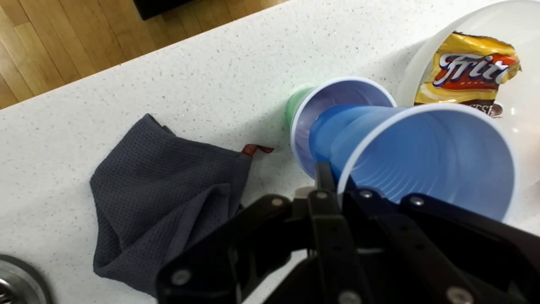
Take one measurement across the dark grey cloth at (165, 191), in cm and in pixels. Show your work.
Physical span: about 17.4 cm
Edges: (127, 284), (186, 140)
Span in pixels = sqrt((186 - 127)^2 + (284 - 140)^2) = 156 px
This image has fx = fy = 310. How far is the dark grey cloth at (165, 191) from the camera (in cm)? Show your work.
Depth = focal length * physical span / span in pixels = 310 * 17.4 / 156 = 34.6 cm
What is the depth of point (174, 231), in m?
0.343
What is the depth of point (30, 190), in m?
0.349
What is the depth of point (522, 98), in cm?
35.9
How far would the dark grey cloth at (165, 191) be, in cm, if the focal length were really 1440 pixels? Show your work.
Depth = focal length * physical span / span in pixels = 1440 * 17.4 / 156 = 160.6 cm
